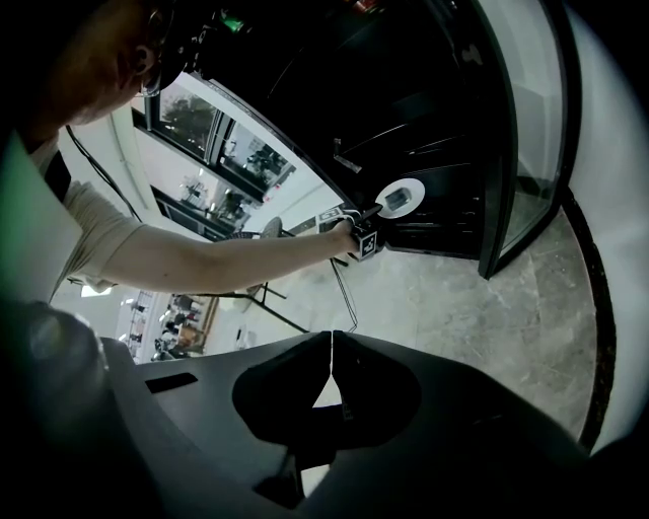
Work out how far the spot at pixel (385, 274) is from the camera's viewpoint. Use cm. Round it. 65 cm
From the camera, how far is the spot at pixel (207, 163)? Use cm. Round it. 108 cm
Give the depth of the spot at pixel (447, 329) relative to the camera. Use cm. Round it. 40 cm
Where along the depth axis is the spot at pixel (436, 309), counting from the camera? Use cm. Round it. 45 cm
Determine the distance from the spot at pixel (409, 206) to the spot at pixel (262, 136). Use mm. 751 mm
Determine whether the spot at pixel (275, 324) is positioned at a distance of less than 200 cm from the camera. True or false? True
